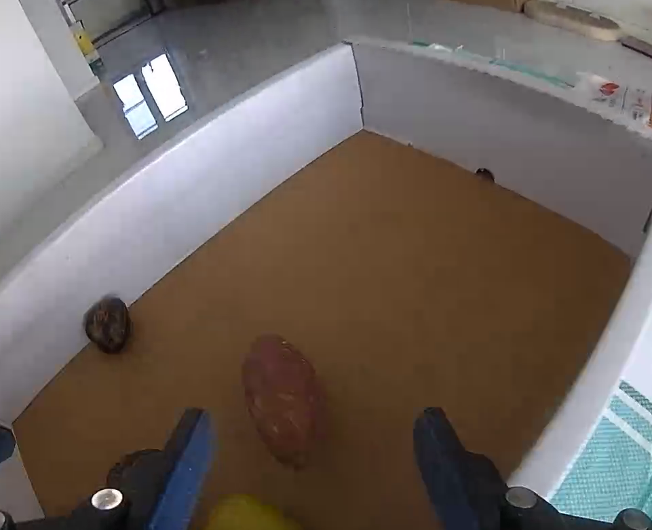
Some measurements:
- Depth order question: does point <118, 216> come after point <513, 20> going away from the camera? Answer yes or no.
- No
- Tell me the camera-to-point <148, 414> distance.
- 23.5 cm
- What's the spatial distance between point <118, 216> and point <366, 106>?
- 24.7 cm
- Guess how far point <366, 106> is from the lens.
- 38.3 cm
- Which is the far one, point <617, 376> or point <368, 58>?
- Point <368, 58>
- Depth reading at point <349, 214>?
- 31.5 cm
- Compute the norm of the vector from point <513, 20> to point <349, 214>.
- 240.6 cm
